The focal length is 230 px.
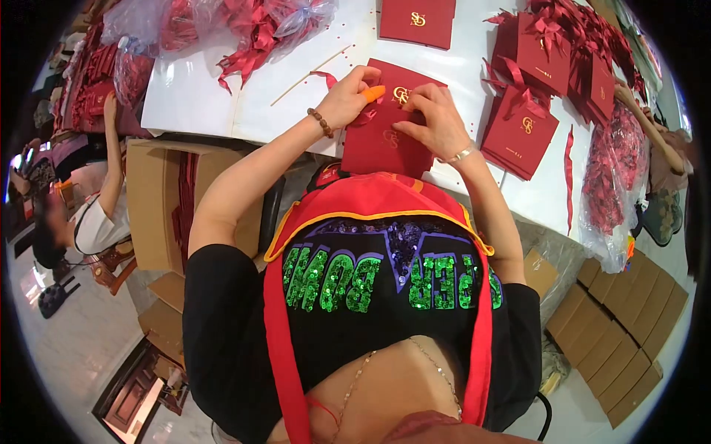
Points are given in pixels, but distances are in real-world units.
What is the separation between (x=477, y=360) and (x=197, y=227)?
0.32 m

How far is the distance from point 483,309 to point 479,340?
25 millimetres

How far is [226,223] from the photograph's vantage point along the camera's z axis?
0.810 feet

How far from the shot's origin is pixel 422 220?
0.20 m

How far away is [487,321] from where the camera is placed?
150 mm

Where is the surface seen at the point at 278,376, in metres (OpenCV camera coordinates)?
(-0.055, 0.108, 0.130)

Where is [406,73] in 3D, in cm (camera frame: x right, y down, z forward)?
(8.5, -25.4, 31.2)

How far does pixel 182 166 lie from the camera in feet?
2.10

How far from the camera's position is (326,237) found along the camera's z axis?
17.9 cm

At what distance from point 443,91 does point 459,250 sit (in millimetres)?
218

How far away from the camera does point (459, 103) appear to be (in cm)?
37.0

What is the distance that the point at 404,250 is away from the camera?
0.18 metres

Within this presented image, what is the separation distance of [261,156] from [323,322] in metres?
0.21

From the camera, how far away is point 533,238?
4.999 ft

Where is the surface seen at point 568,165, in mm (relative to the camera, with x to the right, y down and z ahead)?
(537, -150, 370)

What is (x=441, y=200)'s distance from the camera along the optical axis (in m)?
0.30

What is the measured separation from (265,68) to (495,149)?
48.5 cm

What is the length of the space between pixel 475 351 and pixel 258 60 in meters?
0.55
